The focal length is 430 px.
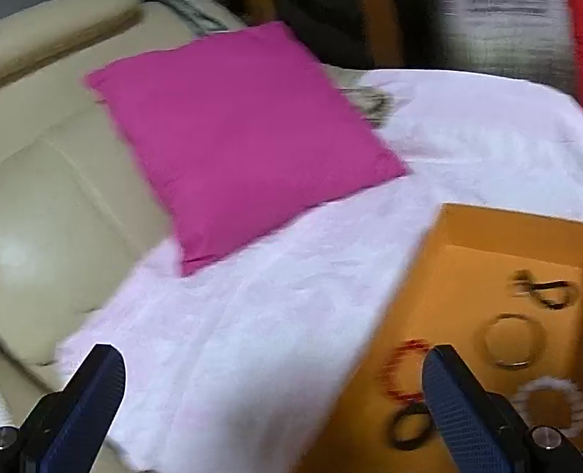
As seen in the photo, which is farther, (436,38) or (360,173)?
(436,38)

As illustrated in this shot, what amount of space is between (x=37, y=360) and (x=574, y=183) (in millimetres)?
845

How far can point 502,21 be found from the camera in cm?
97.2

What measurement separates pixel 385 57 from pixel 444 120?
0.39 metres

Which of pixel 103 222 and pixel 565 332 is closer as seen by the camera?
pixel 565 332

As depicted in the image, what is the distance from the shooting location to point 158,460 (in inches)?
15.31

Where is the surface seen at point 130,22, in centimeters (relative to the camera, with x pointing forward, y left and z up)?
(80.8, 34.5, 46.7)

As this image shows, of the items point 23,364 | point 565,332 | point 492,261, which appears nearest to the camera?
point 565,332

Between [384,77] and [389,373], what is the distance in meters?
0.68

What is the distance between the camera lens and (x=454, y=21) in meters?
1.04

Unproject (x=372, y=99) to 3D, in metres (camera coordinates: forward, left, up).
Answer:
(0.745, -0.149, 0.248)

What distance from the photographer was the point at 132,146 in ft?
1.96

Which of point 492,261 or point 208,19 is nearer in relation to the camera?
point 492,261

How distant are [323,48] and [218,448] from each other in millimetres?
1039

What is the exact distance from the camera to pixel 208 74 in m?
0.62

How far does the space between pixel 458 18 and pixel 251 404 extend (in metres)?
1.13

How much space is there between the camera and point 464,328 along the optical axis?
386mm

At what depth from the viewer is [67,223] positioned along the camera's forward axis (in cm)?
55.7

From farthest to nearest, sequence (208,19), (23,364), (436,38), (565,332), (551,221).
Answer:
(436,38) > (208,19) > (23,364) > (551,221) > (565,332)

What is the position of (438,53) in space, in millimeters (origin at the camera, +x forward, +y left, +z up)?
(1126, -435, 531)

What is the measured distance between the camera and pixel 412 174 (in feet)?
2.24

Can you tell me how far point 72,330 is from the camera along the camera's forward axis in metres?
0.54

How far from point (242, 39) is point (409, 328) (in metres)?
0.55
